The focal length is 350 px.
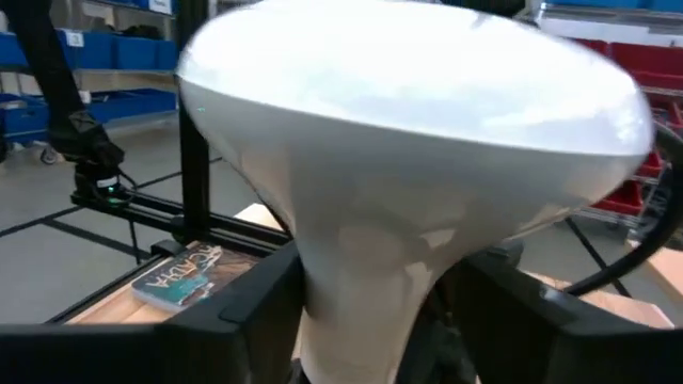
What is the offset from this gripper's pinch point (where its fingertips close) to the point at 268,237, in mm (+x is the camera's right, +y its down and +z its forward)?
(-139, 56, 480)

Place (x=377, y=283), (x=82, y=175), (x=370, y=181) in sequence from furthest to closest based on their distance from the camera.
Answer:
(x=82, y=175)
(x=377, y=283)
(x=370, y=181)

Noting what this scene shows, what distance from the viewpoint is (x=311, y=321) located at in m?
0.096

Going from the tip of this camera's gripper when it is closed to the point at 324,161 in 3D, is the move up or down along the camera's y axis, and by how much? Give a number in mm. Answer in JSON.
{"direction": "up", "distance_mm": 24}

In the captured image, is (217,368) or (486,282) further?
(486,282)

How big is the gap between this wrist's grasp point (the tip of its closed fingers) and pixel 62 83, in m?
0.699

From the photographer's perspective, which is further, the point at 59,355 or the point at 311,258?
the point at 311,258

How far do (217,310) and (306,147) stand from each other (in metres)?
0.033

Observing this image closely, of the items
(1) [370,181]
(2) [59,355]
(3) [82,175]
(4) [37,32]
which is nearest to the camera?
(2) [59,355]

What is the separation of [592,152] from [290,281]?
0.213 feet

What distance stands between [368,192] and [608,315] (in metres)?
0.050

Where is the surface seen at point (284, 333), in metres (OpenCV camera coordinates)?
(-0.014, 0.032, 0.080)

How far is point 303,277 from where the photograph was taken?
9.4cm

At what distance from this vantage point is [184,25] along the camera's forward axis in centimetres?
46.0

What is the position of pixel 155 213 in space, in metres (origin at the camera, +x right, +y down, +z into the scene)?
(-0.345, 0.038, 0.628)

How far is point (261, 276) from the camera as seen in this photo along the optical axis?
0.077 m

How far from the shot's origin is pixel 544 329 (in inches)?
2.40

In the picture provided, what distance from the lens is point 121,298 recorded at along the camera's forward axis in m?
0.437

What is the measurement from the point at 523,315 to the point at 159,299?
467 millimetres

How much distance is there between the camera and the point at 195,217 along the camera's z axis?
1.882 ft

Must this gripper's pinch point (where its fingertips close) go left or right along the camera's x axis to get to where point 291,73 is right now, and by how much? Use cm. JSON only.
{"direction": "left", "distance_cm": 1.9}

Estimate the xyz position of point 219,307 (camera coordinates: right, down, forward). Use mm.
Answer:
(-23, 21, 63)

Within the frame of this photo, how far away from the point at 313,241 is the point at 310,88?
0.034 metres

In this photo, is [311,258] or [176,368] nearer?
[176,368]

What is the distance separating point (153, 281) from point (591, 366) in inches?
20.28

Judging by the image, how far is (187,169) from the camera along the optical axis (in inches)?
21.29

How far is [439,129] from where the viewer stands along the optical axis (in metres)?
0.051
